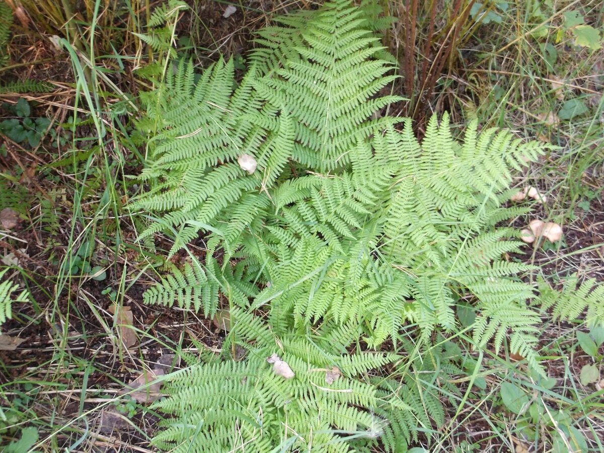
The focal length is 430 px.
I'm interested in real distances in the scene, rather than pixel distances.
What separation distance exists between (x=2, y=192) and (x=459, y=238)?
2.70 meters

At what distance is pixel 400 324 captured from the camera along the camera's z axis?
7.49ft

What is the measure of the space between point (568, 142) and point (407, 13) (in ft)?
5.36

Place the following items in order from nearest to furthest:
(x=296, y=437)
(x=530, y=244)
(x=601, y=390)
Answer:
1. (x=296, y=437)
2. (x=601, y=390)
3. (x=530, y=244)

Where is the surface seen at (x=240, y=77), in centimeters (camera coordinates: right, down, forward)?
(-42, -102, 293)

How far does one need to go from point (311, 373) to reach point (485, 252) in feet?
3.90

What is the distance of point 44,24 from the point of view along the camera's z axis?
2607mm

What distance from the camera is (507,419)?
8.54 feet

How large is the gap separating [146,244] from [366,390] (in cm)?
156

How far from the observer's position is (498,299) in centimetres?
236

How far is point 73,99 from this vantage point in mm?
2766

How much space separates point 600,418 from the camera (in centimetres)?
255

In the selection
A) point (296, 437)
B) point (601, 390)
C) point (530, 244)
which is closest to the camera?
point (296, 437)

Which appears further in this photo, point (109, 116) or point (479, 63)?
point (479, 63)

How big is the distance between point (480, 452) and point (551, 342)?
2.73 feet

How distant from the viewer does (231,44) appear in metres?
2.91

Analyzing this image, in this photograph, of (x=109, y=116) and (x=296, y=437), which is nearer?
(x=296, y=437)

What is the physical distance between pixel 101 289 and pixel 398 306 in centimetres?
177

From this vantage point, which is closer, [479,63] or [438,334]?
[438,334]

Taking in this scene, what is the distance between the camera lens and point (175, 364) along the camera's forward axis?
2.57 m

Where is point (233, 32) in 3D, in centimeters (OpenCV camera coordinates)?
(-46, -131, 289)

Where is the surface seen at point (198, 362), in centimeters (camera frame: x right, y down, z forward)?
(-58, 77, 242)

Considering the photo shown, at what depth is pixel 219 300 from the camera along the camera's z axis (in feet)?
8.68
